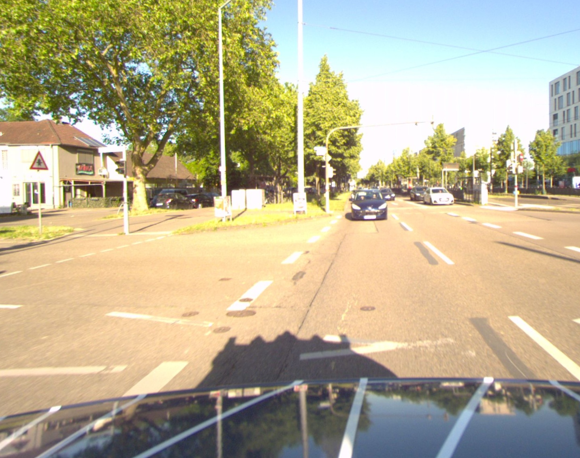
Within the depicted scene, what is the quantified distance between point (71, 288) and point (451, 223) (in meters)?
12.6

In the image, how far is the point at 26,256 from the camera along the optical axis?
1237cm

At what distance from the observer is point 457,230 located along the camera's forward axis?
1244 centimetres

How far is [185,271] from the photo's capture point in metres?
8.57

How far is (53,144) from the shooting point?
1660 inches

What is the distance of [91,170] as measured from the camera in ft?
152

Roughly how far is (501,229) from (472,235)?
179cm

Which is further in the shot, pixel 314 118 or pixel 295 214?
pixel 314 118

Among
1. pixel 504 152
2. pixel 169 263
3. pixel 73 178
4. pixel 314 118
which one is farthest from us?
pixel 504 152

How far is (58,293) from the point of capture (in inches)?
297

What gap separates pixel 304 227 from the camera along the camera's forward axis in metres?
16.5

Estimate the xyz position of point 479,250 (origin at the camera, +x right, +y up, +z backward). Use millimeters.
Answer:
(4779, -560, -8538)

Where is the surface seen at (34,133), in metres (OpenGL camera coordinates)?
(-25.99, 10.37, -44.57)

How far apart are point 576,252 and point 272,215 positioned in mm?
15464

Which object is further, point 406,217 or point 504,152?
point 504,152

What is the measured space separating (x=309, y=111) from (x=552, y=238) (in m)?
22.1

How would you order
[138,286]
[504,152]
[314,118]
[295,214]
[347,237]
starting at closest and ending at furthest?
[138,286] → [347,237] → [295,214] → [314,118] → [504,152]

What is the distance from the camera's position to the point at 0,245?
15.3 m

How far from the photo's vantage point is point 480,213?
18282 millimetres

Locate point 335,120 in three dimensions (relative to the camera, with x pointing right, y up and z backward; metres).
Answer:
(3.60, 8.13, -26.82)

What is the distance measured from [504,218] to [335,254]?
10.3 m

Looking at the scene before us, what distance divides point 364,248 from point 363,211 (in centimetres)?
691

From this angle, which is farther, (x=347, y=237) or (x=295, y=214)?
(x=295, y=214)
